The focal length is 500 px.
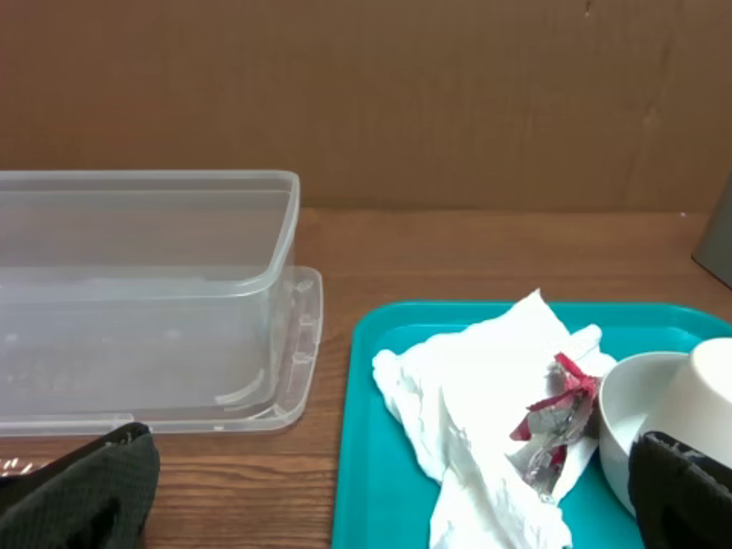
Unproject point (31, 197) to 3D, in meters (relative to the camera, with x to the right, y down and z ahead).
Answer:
(-0.266, -0.061, 0.409)

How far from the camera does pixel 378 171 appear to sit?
59.2cm

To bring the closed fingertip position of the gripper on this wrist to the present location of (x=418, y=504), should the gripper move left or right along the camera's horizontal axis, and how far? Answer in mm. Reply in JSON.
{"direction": "right", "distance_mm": 23}

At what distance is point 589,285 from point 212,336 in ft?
1.127

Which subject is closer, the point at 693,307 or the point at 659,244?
the point at 693,307

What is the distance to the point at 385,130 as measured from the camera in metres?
0.567

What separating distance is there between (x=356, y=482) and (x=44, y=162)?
1.830 feet

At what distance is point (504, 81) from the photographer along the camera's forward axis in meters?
0.533

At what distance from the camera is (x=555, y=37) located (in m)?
0.508

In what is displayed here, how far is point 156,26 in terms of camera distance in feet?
1.702

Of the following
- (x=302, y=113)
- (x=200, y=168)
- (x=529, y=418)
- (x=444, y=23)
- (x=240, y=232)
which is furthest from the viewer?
(x=200, y=168)

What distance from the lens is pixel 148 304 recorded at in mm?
263

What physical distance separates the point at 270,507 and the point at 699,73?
23.75 inches

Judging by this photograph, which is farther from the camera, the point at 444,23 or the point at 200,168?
the point at 200,168

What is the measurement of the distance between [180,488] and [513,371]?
218mm

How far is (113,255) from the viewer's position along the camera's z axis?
446mm

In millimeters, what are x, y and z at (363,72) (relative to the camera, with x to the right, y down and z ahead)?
(-2, -218, 534)

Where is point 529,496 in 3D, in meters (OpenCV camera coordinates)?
(0.074, 0.101, 0.218)

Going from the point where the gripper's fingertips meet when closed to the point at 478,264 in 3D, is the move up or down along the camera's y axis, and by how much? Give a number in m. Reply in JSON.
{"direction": "up", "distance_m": 0.044}

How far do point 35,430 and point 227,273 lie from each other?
18.7 centimetres

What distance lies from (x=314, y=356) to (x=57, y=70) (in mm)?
443

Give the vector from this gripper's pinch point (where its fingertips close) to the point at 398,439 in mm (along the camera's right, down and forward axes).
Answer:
(15, 66, 202)

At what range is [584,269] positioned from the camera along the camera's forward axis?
483 mm

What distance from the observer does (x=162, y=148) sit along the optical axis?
589 millimetres

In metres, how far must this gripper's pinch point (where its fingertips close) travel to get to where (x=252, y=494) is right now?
0.205

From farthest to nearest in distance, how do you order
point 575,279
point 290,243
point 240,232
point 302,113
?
1. point 302,113
2. point 575,279
3. point 240,232
4. point 290,243

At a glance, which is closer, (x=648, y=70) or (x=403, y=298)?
(x=403, y=298)
